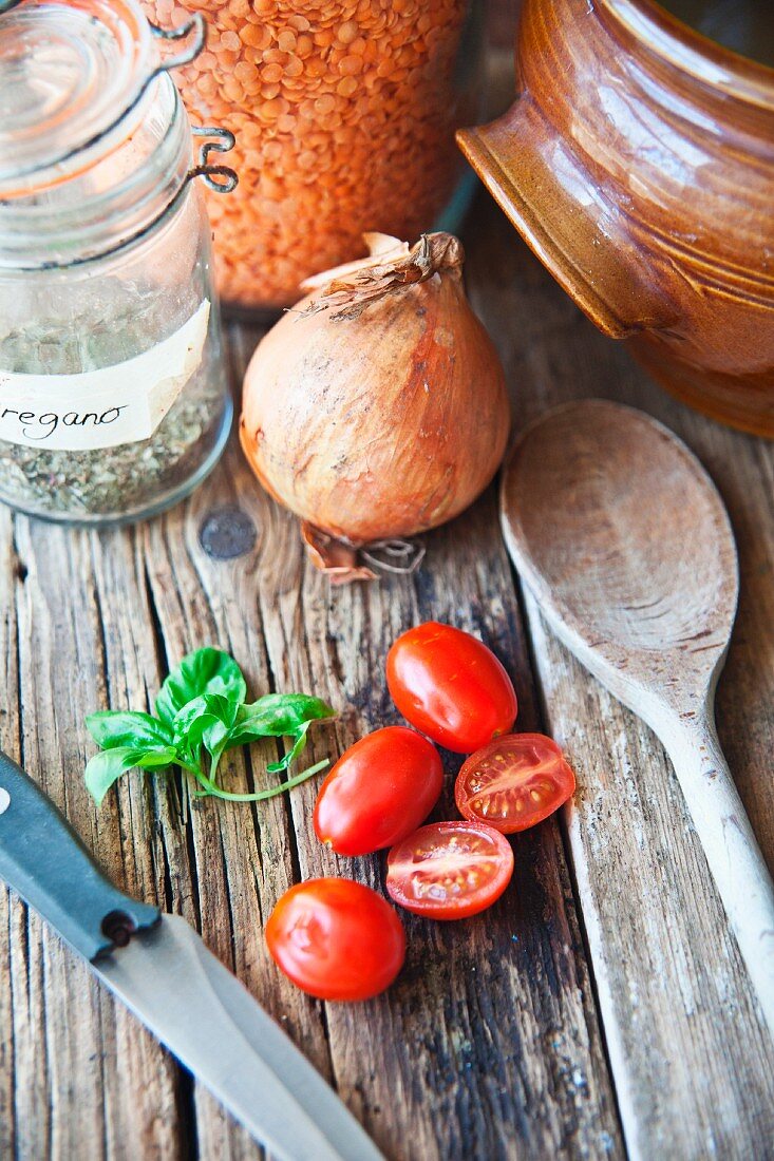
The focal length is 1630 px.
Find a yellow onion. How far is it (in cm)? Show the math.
Pixel: (378, 401)
Edges: (326, 564), (427, 235)
Span in pixels = sqrt((427 - 326)**2 + (564 - 235)**2) = 344 px
Real span ~ 9.3 cm
Distance from the camera = focal length * real span / span in pixels = 1630 * 9.3 / 344 = 44.1 cm
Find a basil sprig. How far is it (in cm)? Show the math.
Pixel: (201, 729)
Edges: (96, 743), (332, 710)
Span in pixels = sqrt((332 - 96)**2 + (743 - 710)**2) = 238 px
Real span ~ 6.4 cm
Distance from the camera = focal length * real span / span in pixels = 1630 * 6.4 / 238 = 43.8 cm
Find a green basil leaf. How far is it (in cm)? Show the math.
Pixel: (277, 717)
Edges: (231, 730), (329, 706)
Span in pixels = sqrt((329 - 231)**2 + (730 - 706)**2) = 101 px
Real span ~ 2.7 cm
Distance from the camera = focal length * real span / span in pixels = 1630 * 2.7 / 101 = 43.6 cm
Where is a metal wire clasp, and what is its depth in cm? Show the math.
Pixel: (200, 130)
Edges: (176, 27), (223, 193)
Span in pixels = sqrt((223 - 176)**2 + (193 - 27)**2) = 173 px
Real span ~ 4.5 cm
Distance from the camera = focal length * real span / span in pixels = 1630 * 4.5 / 173 = 42.4 cm
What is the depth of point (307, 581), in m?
0.480
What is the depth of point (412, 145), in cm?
47.4
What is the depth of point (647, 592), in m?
0.464
